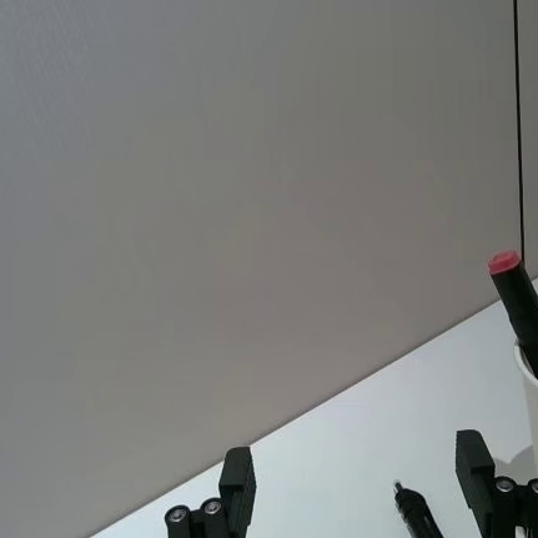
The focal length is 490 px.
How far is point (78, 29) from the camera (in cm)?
24.4
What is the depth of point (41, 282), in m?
0.267
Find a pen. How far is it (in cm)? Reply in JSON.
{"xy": [531, 323], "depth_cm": 23.0}
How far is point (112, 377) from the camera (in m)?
0.304
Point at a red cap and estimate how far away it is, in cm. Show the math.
Position in the image: (506, 261)
Opposite edges: (488, 266), (518, 256)
Span in pixels = √((518 - 488)² + (266 - 256)²) = 32 px
Real span ≈ 1.4 cm
Distance = focal length × real span / span in pixels = 490 × 1.4 / 32 = 21.4 cm
